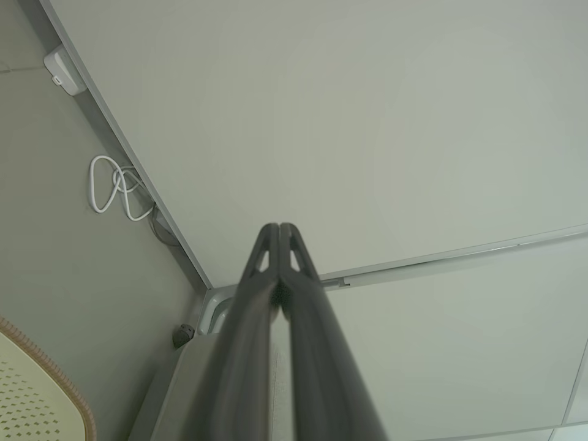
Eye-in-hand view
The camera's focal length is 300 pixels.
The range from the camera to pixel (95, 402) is 57.1 centimetres.
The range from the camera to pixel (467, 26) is 56.4 centimetres.
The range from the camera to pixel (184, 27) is 57.8 centimetres.
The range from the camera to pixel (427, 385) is 120.1 centimetres.
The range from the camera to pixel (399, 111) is 65.8 centimetres.
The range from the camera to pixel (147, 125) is 69.1 centimetres.
